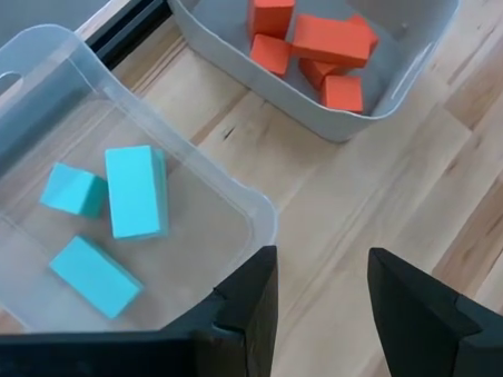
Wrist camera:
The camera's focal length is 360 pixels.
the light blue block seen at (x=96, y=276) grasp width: 3.2 cm
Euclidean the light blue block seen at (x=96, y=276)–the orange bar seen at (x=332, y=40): 24.7 cm
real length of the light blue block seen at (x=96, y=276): 6.0 cm
